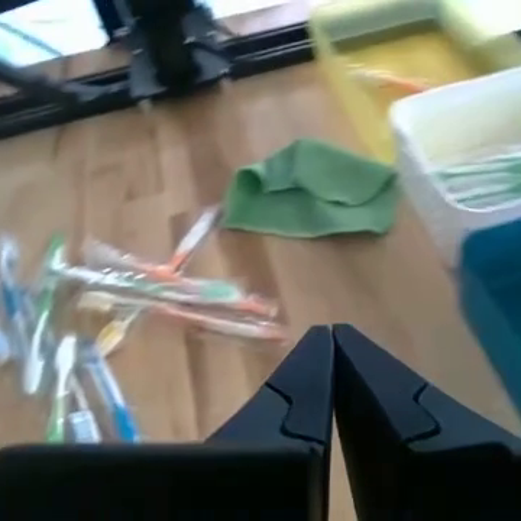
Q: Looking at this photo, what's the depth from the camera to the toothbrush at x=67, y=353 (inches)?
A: 14.7
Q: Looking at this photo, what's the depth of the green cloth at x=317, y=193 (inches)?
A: 18.2
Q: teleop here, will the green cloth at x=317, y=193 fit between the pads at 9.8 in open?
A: Yes.
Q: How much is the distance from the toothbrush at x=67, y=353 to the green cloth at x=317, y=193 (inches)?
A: 10.4
